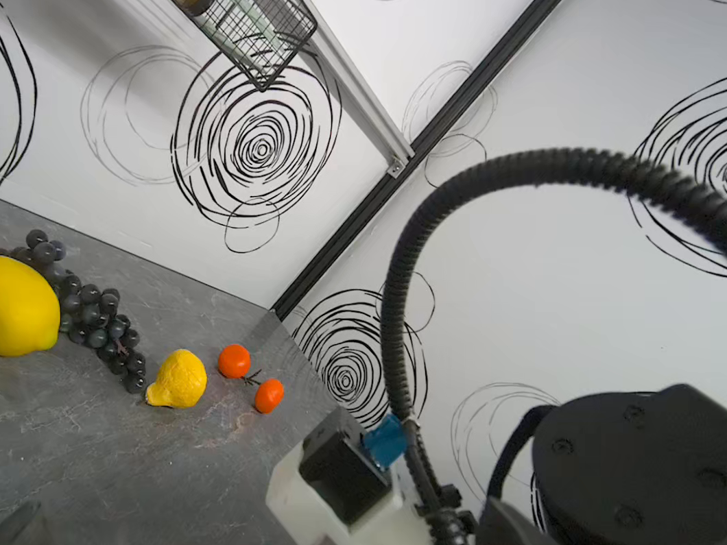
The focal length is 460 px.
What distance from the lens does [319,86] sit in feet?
2.502

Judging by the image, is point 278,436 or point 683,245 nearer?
point 278,436

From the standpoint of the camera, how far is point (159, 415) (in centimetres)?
43.0

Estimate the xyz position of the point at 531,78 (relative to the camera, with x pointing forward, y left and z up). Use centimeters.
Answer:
(97.1, -31.1, 35.3)

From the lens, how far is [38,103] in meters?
0.490

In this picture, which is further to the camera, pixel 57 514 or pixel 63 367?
pixel 63 367

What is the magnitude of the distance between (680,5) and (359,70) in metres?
0.566

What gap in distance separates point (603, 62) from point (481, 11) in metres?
0.230

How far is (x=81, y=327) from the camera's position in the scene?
40.2cm

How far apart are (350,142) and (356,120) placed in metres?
0.044

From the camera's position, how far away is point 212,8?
1.299 feet

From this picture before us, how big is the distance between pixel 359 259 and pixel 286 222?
19.0 cm

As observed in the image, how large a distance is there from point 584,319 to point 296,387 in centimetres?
46.7

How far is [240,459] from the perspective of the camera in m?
0.490

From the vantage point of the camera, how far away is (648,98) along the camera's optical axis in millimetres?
878

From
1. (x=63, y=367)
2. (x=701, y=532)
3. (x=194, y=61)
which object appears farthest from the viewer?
(x=194, y=61)

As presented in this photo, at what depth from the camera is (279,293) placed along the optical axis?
1.014 m

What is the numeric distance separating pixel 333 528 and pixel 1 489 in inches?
9.00

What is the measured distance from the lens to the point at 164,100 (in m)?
0.598

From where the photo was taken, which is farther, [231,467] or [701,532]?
[231,467]

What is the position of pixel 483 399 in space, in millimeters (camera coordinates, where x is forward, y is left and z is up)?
(839, -188, -198)

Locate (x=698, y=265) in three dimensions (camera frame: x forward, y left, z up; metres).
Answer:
(0.786, -0.468, 0.012)

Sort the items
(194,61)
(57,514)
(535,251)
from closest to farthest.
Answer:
(57,514), (194,61), (535,251)
